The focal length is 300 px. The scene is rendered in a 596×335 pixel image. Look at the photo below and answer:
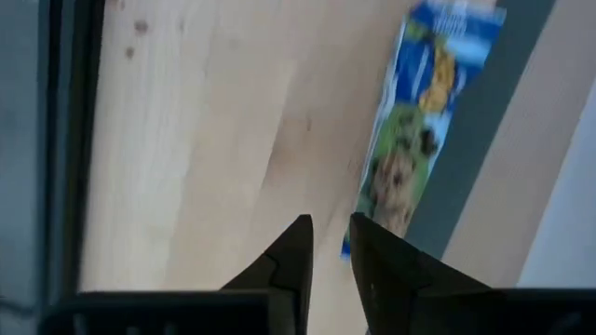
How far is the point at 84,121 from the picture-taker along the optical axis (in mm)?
180

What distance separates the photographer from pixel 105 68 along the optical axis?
169 mm

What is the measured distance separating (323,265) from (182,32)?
15.8cm

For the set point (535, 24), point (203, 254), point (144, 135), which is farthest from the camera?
point (203, 254)

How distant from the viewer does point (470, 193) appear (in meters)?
0.17

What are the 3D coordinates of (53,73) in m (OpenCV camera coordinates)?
(-0.135, -0.054, 0.163)

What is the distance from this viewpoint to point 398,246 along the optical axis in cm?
7.9

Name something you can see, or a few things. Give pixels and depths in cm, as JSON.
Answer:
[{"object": "blue granola bar", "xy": [420, 130], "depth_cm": 13.4}]

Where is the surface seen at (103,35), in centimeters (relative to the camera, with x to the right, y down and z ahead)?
(-10.8, -7.4, 16.4)

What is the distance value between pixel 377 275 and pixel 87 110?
189mm

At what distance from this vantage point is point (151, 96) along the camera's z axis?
0.17 metres

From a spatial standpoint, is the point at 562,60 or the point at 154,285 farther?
the point at 154,285

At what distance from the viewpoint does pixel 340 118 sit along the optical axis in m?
0.16

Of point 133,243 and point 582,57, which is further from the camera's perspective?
point 133,243

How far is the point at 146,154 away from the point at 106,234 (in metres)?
0.07

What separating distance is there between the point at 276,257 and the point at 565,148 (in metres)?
0.17

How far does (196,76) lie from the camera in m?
0.17

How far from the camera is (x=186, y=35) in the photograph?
0.16 metres
